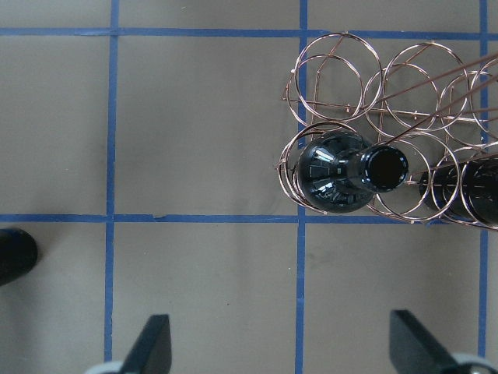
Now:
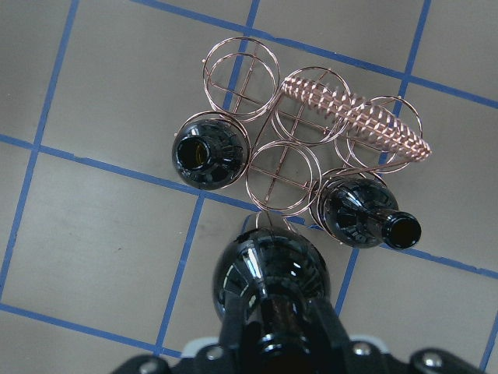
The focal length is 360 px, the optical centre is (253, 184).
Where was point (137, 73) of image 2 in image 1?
[198, 110]
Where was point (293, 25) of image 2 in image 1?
[350, 14]
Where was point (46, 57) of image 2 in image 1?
[97, 119]
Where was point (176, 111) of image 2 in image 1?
[250, 138]
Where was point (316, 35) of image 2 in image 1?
[376, 18]
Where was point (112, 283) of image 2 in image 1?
[229, 344]
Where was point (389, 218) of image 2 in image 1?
out of view
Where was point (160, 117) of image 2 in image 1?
[235, 149]
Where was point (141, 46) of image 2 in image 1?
[195, 80]
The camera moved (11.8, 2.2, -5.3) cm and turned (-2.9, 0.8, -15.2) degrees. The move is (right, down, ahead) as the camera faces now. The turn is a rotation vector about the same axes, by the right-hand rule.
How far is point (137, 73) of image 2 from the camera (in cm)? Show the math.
Same point in image 1: (198, 110)
Lens distortion: small
Corrected for the turn = (198, 110) rotated by (2.9, -0.8, 15.2) degrees = (216, 78)
Disparity in x = 216 - 137 = 79 px
Pixels from centre = 216 - 253 = -37 px
Depth = (focal length * move right - pixels from centre * move ahead) / disparity = (360 * 11.8 - (-37) * (-5.3)) / 79 = (4248 - 196.1) / 79 = 4051.9 / 79 = 51.3 cm
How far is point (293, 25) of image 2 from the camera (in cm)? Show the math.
Same point in image 1: (350, 14)
Lens distortion: small
Corrected for the turn = (350, 14) rotated by (2.9, -0.8, 15.2) degrees = (391, 24)
Disparity in x = 391 - 293 = 98 px
Pixels from centre = 391 - 253 = 138 px
Depth = (focal length * move right - pixels from centre * move ahead) / disparity = (360 * 11.8 - 138 * (-5.3)) / 98 = (4248 - (-731.4)) / 98 = 4979.4 / 98 = 50.8 cm
